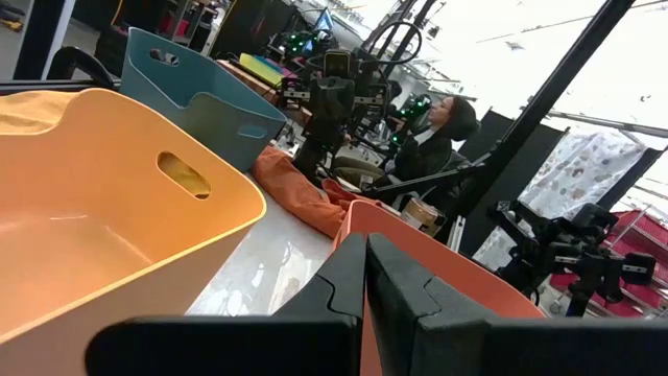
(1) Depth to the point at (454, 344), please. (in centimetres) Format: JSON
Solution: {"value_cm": 4.6}
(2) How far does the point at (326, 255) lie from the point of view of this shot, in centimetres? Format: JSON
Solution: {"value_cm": 51.1}
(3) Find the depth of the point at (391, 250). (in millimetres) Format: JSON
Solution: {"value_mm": 90}
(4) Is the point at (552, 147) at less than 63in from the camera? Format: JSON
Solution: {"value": false}
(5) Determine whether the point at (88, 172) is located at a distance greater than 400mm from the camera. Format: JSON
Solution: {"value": false}
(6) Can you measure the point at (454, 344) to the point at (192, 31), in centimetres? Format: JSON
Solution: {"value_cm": 606.1}
